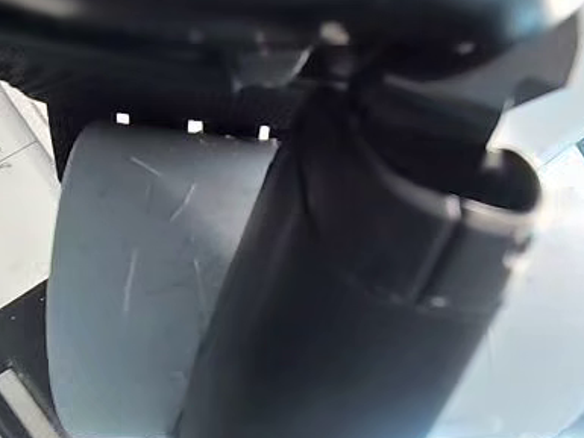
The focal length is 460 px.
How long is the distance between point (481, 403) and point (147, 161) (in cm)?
8.2

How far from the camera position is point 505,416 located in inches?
3.88

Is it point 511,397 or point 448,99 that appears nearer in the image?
point 448,99

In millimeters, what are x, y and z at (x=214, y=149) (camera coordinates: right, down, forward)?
(-16, -14, 92)

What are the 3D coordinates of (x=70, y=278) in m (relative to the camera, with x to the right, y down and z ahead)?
(-0.039, 0.010, 0.077)

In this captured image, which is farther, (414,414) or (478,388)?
(478,388)

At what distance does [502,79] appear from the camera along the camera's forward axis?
0.056 metres

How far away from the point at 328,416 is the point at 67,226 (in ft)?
0.180

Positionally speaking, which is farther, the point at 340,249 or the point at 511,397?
the point at 511,397

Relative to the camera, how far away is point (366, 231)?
53mm

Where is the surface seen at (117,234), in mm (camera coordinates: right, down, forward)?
(-32, 3, 80)

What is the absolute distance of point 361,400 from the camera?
62 mm

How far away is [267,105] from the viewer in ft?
0.282

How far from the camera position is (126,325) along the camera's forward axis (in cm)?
7.8

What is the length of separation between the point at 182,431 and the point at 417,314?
45mm

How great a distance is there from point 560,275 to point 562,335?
1.3 cm

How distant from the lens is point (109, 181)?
83 millimetres

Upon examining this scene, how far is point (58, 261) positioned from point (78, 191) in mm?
13

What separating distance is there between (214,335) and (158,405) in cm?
2.4

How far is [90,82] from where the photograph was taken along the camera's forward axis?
0.213 ft

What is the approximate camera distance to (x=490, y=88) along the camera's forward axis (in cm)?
5.6
